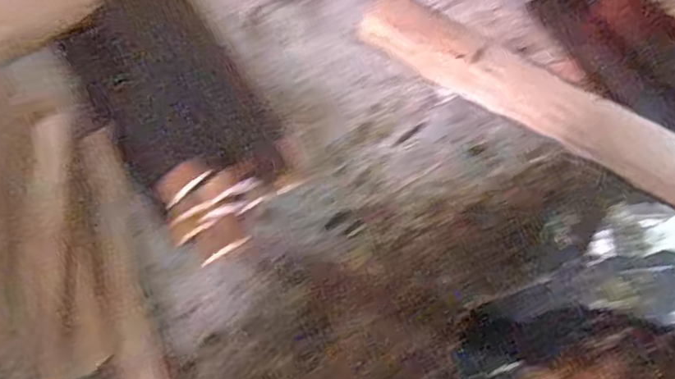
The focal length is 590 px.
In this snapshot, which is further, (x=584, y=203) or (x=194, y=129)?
(x=194, y=129)

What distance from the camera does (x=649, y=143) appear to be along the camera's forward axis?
34.1 cm

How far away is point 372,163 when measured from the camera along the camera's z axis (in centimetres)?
58.7

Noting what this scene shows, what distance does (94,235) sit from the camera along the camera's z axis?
1.859 feet

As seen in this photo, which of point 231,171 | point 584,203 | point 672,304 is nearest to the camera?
point 672,304

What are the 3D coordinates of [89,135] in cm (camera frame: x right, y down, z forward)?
(-25.4, -5.6, 63.6)

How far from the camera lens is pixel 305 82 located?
66.5 cm

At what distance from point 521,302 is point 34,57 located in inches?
24.39

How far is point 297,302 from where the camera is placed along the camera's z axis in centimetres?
52.5

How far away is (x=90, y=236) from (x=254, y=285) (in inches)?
6.26

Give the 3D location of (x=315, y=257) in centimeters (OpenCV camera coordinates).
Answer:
(-1.8, 6.2, 54.4)

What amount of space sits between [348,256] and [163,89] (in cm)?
30.2

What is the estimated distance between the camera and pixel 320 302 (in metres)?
0.523

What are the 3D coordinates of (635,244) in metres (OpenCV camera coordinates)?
(0.257, 0.048, 0.485)

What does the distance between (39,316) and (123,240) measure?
0.092 metres

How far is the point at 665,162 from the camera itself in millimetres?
338

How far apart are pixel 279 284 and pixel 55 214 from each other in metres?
0.218

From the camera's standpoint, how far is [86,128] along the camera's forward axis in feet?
2.108

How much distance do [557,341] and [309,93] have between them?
363 millimetres

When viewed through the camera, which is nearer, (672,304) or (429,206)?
(672,304)

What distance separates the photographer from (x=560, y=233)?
507mm

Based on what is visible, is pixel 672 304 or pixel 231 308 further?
pixel 231 308

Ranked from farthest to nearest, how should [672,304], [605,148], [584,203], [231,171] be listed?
[231,171]
[584,203]
[672,304]
[605,148]
